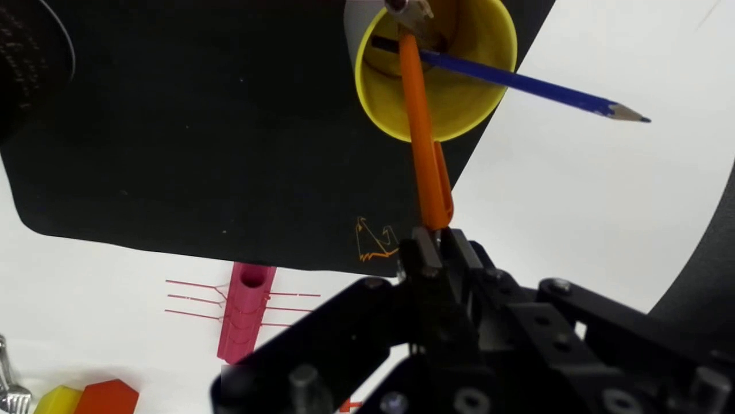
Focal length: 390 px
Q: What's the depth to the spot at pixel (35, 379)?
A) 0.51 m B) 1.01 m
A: A)
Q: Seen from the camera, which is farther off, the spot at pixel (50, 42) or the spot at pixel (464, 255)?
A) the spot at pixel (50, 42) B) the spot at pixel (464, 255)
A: A)
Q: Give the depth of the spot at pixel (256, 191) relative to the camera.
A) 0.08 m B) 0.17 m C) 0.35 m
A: C)
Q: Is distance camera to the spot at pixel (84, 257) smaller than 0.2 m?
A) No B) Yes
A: A)
